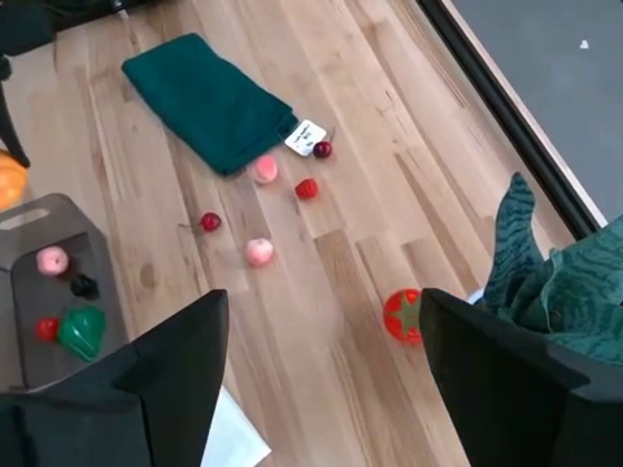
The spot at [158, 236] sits 50.6 centimeters from the camera.
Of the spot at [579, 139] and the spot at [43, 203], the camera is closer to the spot at [43, 203].
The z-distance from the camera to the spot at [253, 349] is 45.3 centimeters.
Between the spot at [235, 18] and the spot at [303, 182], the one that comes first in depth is the spot at [303, 182].
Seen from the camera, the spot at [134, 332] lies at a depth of 46.3 centimeters.
